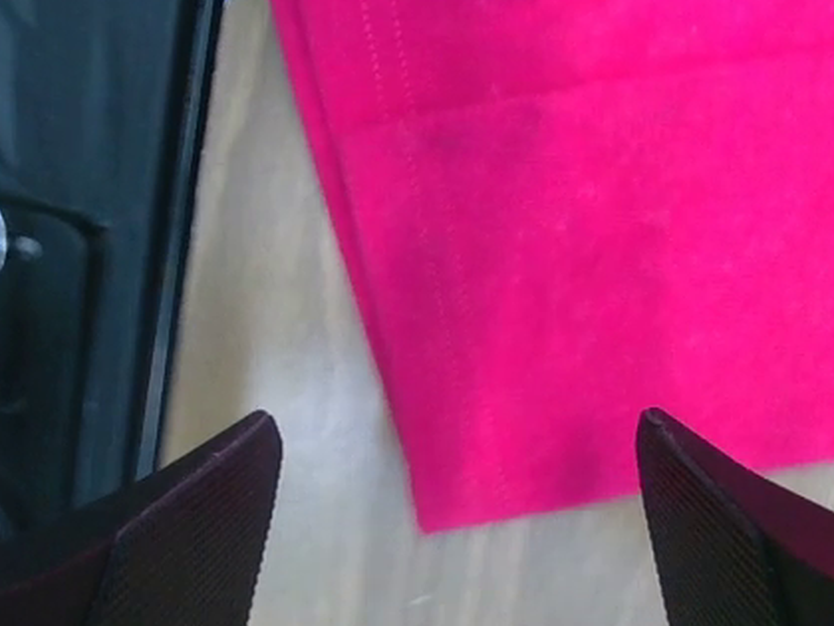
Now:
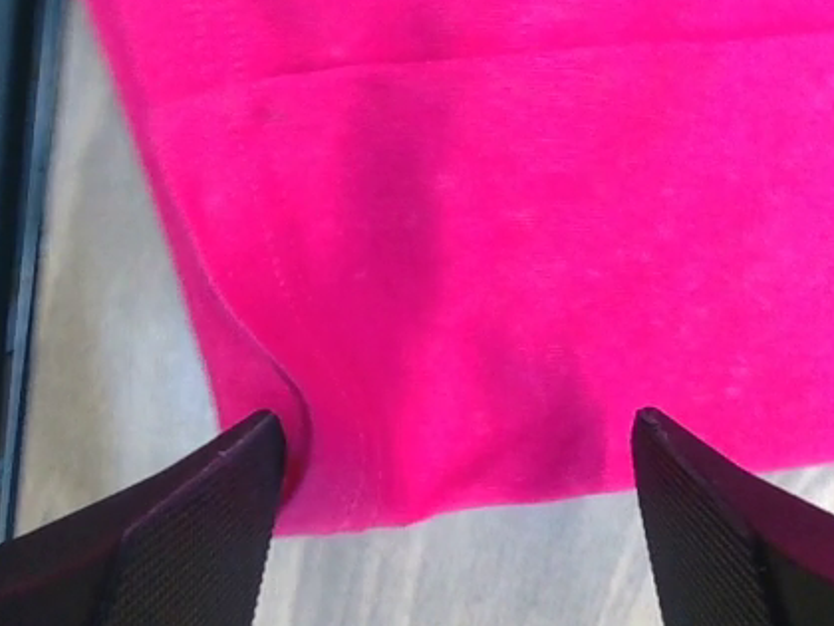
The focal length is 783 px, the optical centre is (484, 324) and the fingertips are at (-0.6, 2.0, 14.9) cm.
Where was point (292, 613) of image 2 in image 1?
[405, 575]
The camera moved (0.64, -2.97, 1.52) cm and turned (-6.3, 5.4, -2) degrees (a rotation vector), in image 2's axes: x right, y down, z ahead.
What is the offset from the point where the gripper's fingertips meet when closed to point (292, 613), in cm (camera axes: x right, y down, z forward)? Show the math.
In image 1: (405, 575)
Lens distortion: small
Corrected for the turn = (405, 575) rotated by (6.3, -5.4, 2) degrees = (326, 482)
Disparity in y = 482 - 613 = -131 px
Pixels from centre = 482 - 324 = 158 px
Depth = (focal length * move down - pixels from centre * move ahead) / disparity = (783 * (-2.97) - 158 * 1.52) / (-131) = (-2325.51 - 240.16) / (-131) = -2565.67 / (-131) = 19.6 cm
Right of the camera = (x - centre x) * depth / focal length = (292 - 484) * 19.6 / 783 = -4.8 cm
Down from the camera = (y - centre y) * depth / focal length = (613 - 324) * 19.6 / 783 = 7.2 cm
Offset = (right, down, depth) - fingertips = (-4.8, 7.2, 19.6) - (-0.6, 2.0, 14.9) = (-4.2, 5.2, 4.7) cm
Is that point where the fingertips would close? no
